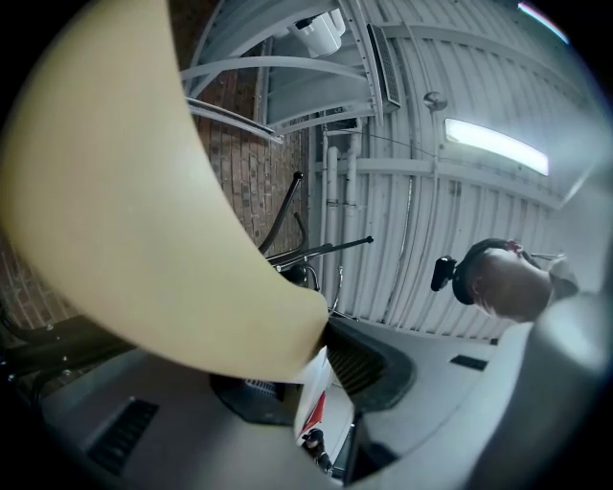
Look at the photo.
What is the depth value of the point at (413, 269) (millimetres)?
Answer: It's 1406 millimetres away.
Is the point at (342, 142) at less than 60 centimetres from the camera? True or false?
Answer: False.
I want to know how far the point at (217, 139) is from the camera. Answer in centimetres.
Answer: Looks like 53.5 centimetres.
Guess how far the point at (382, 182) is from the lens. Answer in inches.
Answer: About 54.1 inches from the camera.
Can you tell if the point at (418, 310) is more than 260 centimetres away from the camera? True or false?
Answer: False.
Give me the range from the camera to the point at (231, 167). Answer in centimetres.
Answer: Somewhere near 64.3 centimetres.
